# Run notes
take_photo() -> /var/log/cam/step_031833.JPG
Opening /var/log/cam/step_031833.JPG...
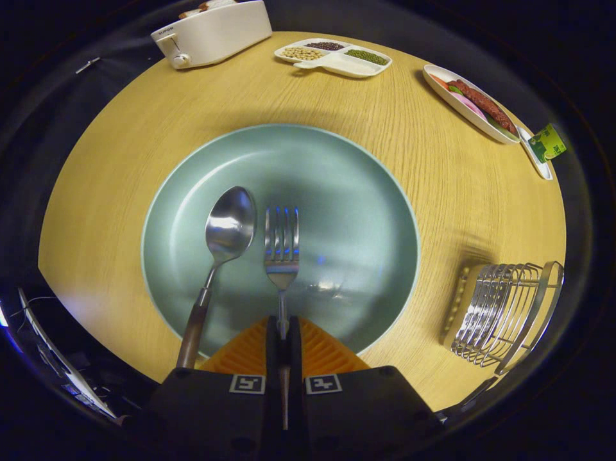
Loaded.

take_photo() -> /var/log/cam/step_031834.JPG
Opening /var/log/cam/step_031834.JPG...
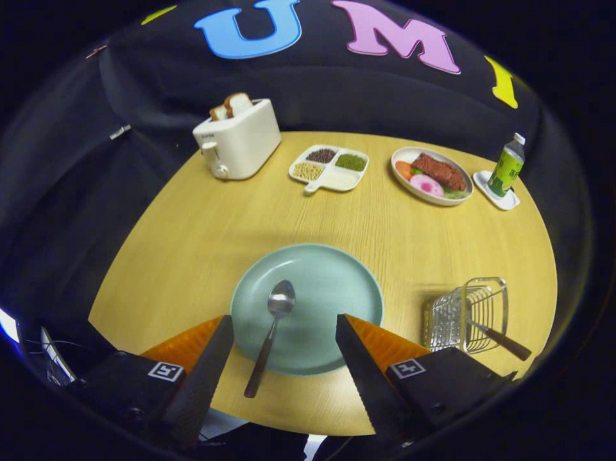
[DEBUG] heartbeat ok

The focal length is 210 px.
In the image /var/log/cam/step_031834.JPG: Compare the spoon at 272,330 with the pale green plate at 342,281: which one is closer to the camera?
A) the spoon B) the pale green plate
A
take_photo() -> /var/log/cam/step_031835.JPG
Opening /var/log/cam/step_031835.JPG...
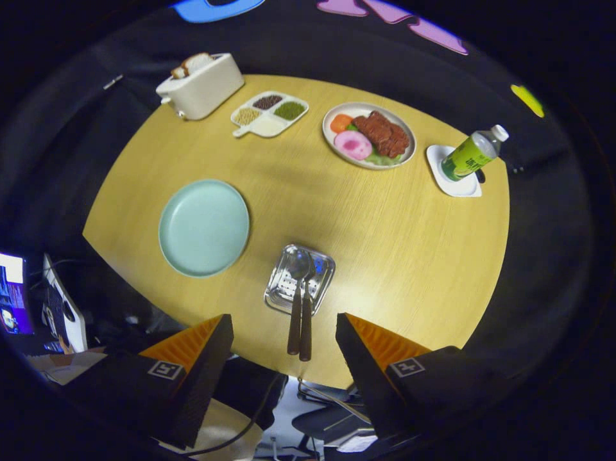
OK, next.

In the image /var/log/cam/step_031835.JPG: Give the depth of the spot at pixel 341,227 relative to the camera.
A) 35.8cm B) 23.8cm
A
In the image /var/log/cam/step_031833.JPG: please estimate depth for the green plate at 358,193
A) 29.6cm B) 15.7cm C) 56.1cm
B
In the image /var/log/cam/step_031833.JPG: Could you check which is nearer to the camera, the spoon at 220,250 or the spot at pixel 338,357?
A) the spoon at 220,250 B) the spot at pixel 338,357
B
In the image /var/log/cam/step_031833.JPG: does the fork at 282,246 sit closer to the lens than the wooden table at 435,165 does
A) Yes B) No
A
